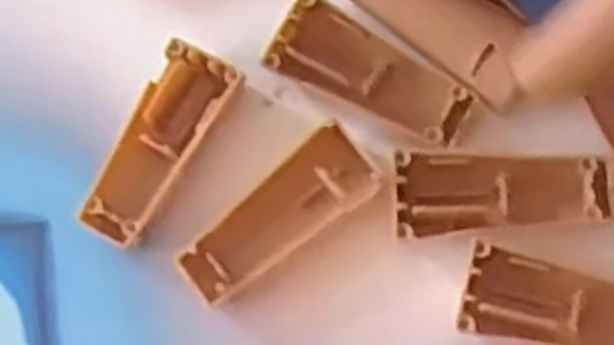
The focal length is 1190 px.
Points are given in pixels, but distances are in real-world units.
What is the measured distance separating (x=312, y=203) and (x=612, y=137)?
0.233 feet

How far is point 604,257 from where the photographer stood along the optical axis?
26.2 centimetres

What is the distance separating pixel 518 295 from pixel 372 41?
0.227 ft

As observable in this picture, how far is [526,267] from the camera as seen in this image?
26.1cm

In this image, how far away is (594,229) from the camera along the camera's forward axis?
26.4 centimetres

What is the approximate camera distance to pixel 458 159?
26.9 centimetres

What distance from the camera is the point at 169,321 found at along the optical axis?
0.893 ft

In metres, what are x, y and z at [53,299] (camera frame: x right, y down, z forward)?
(-0.059, 0.030, 0.280)

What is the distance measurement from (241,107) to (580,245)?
0.086m

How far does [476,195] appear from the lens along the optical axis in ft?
0.877

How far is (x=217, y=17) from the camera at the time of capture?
11.94 inches

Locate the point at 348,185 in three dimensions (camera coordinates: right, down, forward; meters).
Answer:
(0.010, 0.003, 0.279)

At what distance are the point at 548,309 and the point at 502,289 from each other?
0.036ft

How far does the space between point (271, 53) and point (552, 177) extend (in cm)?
7.2

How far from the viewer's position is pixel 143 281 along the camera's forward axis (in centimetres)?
27.6

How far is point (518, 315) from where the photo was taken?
25.7 centimetres

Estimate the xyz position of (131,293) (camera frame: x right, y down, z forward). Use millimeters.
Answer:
(-40, 28, 277)
